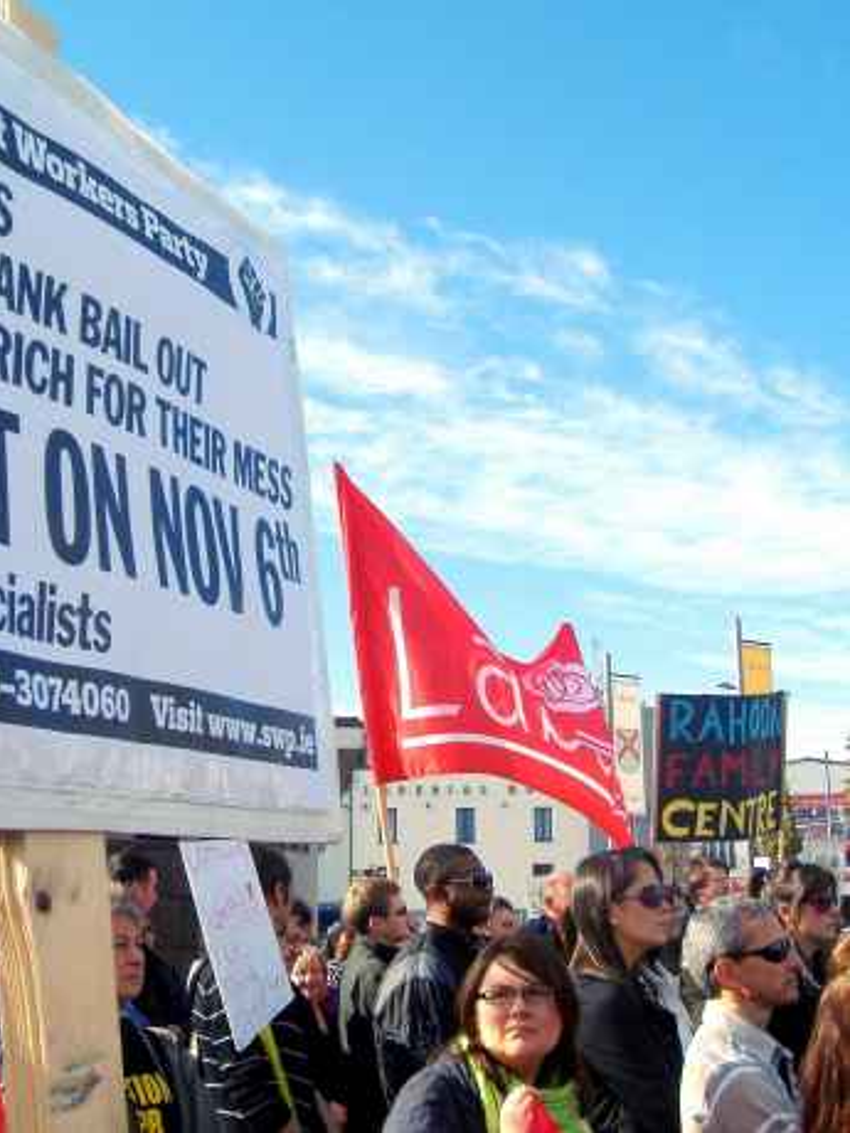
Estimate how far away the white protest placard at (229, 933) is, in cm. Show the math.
Endpoints: (182, 840), (243, 1050)
Real span ≈ 38.6 cm
Apparent span = √((243 - 182)² + (1050 - 840)²) = 219 px
Focal length ≈ 1450 px
Distance from the camera = focal length · real span / apparent span = 1450 · 38.6 / 219 = 255.6 cm
